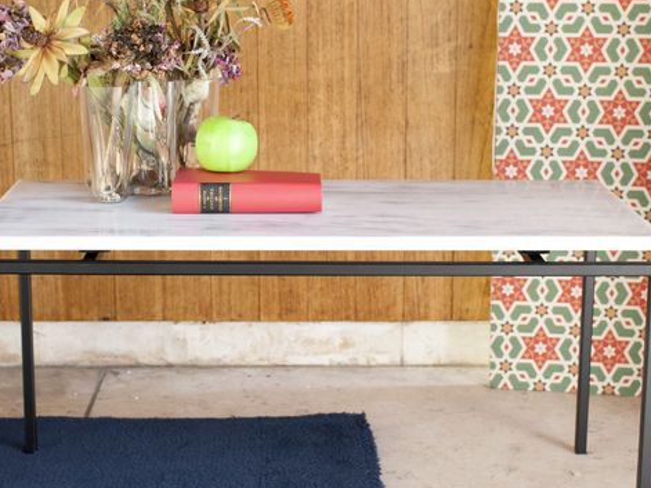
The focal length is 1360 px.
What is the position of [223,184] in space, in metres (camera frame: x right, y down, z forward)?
(-0.22, -0.13, 2.93)

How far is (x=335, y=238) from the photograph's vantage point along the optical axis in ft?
8.83

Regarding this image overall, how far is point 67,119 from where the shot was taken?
13.1ft

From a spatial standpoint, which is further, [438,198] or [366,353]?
[366,353]

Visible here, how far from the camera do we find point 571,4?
149 inches

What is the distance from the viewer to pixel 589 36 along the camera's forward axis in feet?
12.5

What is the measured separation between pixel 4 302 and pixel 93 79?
53.6 inches

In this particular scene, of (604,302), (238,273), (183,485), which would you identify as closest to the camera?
(238,273)

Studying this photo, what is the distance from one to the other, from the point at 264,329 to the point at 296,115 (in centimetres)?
66

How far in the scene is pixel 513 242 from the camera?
2731 millimetres

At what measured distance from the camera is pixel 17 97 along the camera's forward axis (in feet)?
13.1

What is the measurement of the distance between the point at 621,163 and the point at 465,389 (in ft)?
2.60

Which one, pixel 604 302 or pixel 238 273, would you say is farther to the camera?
pixel 604 302

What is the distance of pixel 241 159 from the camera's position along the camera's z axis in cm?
307

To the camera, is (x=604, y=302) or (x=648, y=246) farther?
(x=604, y=302)

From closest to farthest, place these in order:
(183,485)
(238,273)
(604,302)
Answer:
(238,273), (183,485), (604,302)

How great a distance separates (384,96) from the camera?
401 cm

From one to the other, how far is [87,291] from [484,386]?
4.04 ft

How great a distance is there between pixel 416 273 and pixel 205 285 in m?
1.47

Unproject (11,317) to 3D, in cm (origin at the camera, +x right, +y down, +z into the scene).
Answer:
(-96, 22, 415)

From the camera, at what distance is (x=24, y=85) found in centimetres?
396

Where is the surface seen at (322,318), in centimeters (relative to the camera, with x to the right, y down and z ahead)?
(-1, 23, 417)

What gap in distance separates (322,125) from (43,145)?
0.83 meters
